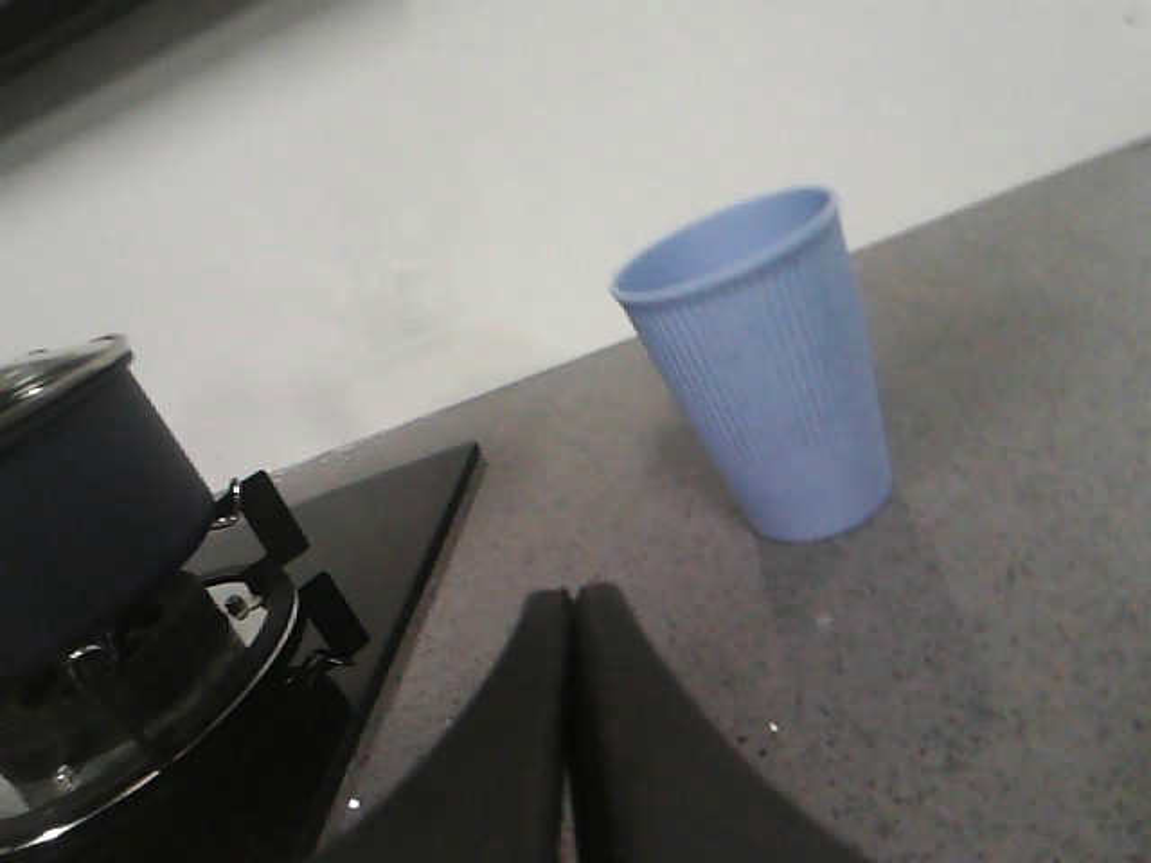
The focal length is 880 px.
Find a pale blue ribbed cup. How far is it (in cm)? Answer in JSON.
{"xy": [741, 304], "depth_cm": 26.8}
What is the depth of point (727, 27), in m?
0.527
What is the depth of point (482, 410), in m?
0.588
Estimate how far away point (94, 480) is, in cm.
33.8
